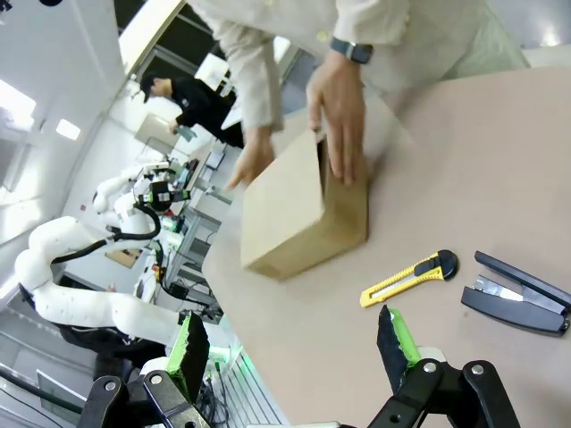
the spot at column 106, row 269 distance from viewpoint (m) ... 5.186
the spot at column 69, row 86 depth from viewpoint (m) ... 2.906
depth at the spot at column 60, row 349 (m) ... 3.174
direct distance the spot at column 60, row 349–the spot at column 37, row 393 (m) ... 3.825
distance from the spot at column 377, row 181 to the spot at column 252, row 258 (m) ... 0.255
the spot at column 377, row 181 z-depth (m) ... 0.521
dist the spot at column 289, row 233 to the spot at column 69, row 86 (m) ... 3.745
